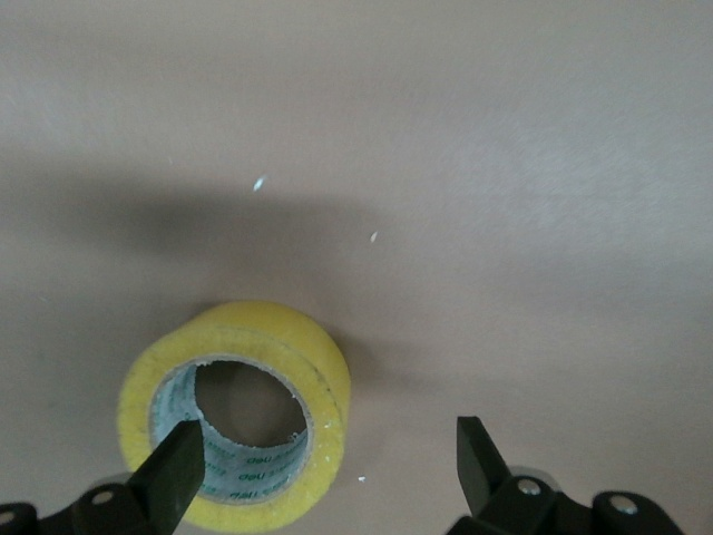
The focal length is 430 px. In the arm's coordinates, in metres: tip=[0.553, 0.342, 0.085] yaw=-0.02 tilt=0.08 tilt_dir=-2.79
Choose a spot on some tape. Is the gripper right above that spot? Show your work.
Tape: pixel (256, 489)
Where the gripper would land: (343, 376)
Gap right in the image ≈ -0.045 m
Gap up in the image ≈ -0.058 m
Image right, in the arm's axes = (cos(yaw), sin(yaw)) = (cos(-0.02), sin(-0.02)) = (1.000, -0.020)
Image up, in the arm's axes = (-sin(yaw), cos(yaw)) = (0.020, 1.000)
Move = gap right × image right + gap up × image up = -0.045 × (1.000, -0.020) + (-0.058) × (0.020, 1.000) = (-0.046, -0.057) m
Target = tip + move = (0.553, 0.342) + (-0.046, -0.057) = (0.507, 0.285) m
Length of the move = √((-0.046)² + (-0.057)²) = 0.073 m
Lined up (within 0.02 m)? 0.073 ≥ 0.02, so no
